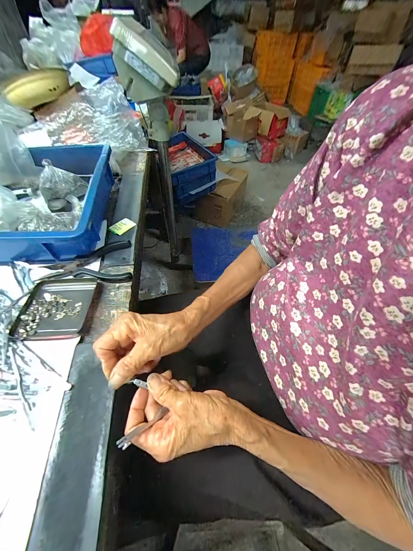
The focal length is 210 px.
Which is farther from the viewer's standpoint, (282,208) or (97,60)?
(97,60)

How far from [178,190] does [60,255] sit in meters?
0.963

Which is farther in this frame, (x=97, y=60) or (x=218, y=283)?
(x=97, y=60)

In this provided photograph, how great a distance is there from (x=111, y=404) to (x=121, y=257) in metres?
0.238

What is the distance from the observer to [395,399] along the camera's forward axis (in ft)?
0.592

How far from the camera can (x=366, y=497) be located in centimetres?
19.5

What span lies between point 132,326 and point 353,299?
0.728 feet

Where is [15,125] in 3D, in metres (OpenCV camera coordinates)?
(-0.622, -0.490, 0.701)

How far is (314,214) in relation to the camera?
0.732 ft

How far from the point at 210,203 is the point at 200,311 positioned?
1.282 m

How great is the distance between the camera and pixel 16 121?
0.692 m

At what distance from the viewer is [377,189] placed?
169 millimetres

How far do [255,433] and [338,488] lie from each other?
0.088 metres

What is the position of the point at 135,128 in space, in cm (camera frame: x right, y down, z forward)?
(-19.8, -41.2, 60.1)

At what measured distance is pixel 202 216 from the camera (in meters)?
1.500

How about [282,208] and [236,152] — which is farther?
[236,152]

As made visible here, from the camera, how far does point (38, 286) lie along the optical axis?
1.127ft

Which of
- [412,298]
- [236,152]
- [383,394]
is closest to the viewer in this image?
[412,298]

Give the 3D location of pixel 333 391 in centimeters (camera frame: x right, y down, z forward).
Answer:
(12.4, 11.3, 21.0)

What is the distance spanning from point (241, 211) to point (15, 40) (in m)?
1.888

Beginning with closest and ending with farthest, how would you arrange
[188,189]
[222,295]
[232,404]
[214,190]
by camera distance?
[232,404] < [222,295] < [188,189] < [214,190]

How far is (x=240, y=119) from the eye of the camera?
212.2cm

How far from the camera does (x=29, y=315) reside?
0.313 m
